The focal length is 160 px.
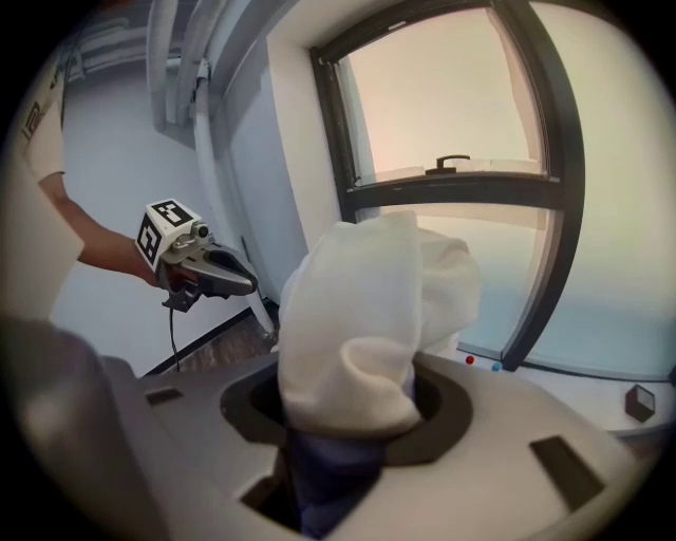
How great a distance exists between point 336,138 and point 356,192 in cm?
27.1

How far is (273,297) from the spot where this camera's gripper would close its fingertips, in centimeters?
144.3

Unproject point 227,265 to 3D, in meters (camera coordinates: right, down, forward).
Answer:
(-0.174, -0.005, 0.218)

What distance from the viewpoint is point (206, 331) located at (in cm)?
117.1

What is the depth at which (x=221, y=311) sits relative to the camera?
4.145 feet

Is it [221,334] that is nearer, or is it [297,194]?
[297,194]

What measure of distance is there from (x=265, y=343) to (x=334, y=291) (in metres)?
1.29

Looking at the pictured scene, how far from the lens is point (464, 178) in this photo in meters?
0.40

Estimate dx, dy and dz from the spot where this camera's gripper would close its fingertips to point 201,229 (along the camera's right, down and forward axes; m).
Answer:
(-0.198, -0.111, 0.083)

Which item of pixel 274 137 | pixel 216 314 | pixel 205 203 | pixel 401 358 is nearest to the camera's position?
pixel 401 358

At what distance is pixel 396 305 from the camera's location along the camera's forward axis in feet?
0.25

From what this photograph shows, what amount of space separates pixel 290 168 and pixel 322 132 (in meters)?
0.26

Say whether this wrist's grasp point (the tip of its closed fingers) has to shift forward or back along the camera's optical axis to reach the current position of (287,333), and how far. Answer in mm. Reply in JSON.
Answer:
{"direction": "back", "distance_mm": 30}

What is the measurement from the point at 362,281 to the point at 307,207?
607 mm

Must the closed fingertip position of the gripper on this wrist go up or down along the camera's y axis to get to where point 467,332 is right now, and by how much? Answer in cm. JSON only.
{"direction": "down", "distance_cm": 26.4}

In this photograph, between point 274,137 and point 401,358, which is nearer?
point 401,358

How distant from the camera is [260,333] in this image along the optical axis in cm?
119.8

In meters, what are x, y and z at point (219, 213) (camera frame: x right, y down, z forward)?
(-0.741, -0.337, 0.817)

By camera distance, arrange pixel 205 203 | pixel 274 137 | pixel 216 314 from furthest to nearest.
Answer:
pixel 216 314 → pixel 205 203 → pixel 274 137

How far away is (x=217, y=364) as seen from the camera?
3.119 feet

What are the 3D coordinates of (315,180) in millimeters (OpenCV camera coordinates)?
(-103, -372, 615)

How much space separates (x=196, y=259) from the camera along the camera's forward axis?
0.574ft

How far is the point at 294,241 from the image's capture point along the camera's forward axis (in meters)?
0.71

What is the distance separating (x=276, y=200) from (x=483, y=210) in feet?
2.73

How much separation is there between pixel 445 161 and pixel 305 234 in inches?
23.35

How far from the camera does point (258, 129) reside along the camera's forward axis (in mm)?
542

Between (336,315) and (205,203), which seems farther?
(205,203)
